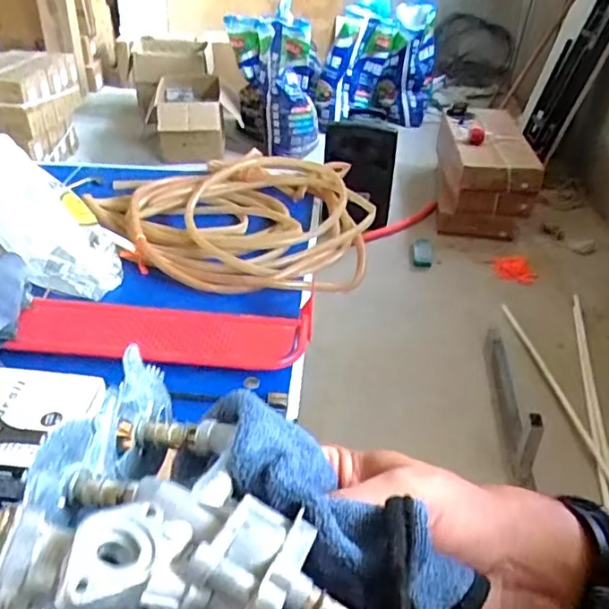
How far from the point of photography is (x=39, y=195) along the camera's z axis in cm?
143.2

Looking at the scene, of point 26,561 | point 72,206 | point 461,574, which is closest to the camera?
point 26,561

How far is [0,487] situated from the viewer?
83.4 cm

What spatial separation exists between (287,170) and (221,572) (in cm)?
176.8

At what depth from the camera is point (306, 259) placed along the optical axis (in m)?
1.494

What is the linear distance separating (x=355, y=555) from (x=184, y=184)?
5.454 ft

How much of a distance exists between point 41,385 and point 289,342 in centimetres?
44.7

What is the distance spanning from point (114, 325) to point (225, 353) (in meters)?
0.222

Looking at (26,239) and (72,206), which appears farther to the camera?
(72,206)

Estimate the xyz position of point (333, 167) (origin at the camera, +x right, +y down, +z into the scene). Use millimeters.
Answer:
(85, -404, 1793)

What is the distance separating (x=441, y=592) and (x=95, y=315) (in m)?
1.078

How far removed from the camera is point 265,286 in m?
1.373

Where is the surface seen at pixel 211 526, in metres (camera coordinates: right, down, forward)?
(-0.026, 0.062, 0.171)

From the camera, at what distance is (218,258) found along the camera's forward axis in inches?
56.66

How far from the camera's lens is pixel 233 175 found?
1865 millimetres

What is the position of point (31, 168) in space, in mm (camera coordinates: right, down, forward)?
(-661, -329, 1483)

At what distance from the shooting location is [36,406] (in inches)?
35.52

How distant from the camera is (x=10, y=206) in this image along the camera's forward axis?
1.327m

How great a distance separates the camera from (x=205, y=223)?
164.2 centimetres

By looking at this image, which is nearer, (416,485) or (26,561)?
(26,561)

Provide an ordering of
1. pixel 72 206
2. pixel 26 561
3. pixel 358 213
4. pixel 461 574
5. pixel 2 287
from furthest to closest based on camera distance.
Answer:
pixel 358 213
pixel 72 206
pixel 2 287
pixel 461 574
pixel 26 561

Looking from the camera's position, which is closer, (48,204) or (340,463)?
(340,463)

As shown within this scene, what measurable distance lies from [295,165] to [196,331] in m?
0.872
